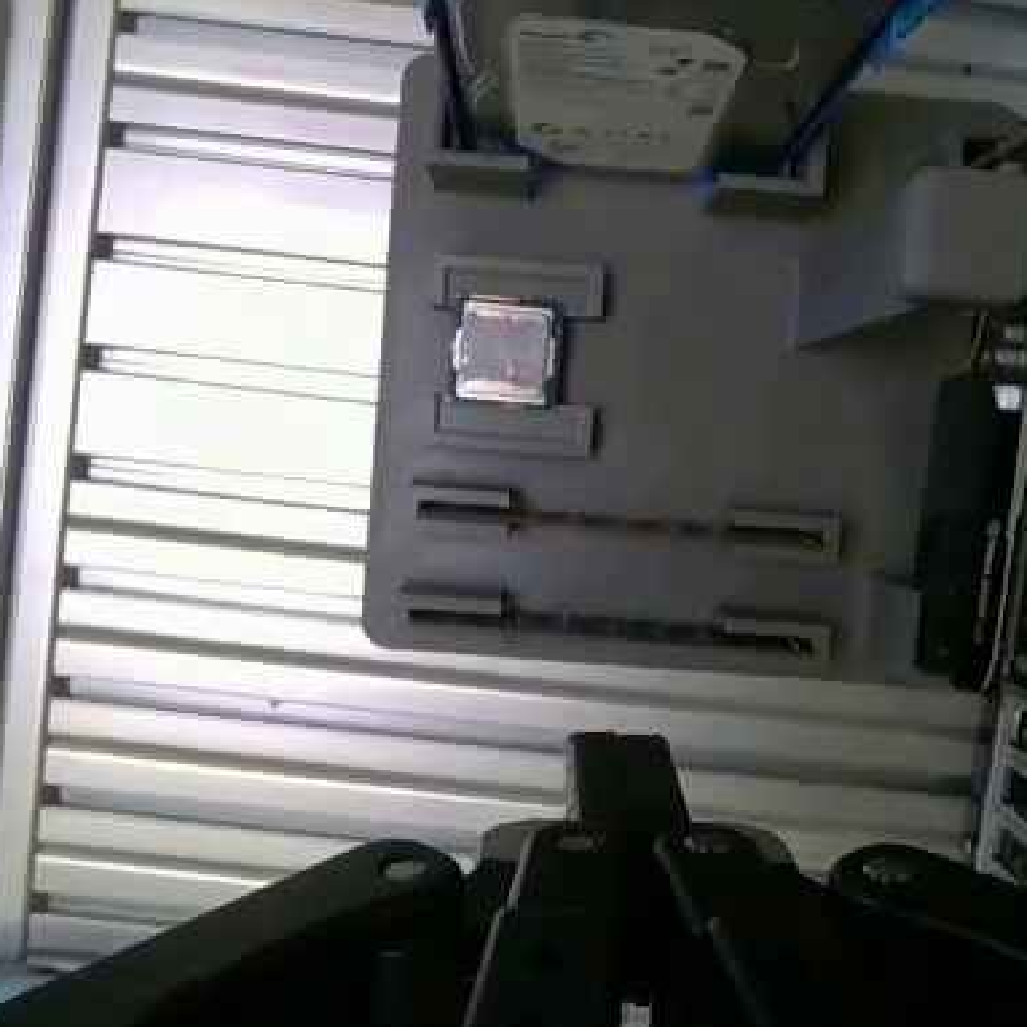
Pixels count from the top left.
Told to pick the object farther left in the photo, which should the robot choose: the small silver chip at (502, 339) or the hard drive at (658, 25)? the small silver chip
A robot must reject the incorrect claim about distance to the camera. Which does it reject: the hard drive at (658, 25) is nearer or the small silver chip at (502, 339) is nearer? the small silver chip is nearer
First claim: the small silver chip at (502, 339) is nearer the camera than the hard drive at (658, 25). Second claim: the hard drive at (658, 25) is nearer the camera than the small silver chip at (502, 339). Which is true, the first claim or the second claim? the second claim
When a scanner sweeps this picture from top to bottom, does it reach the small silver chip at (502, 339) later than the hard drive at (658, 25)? yes
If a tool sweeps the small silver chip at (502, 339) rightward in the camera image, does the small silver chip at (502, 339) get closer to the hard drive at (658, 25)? yes
